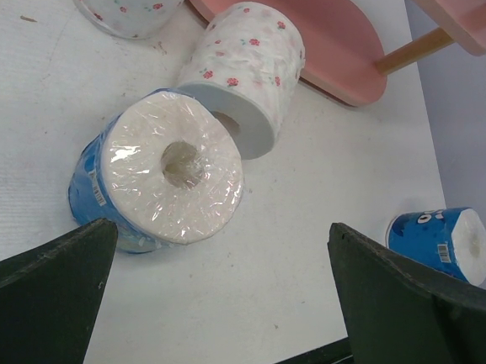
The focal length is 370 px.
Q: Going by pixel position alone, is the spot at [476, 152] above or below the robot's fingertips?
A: Above.
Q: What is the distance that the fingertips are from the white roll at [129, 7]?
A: 26.4 cm.
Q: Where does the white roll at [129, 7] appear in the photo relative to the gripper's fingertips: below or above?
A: Above.
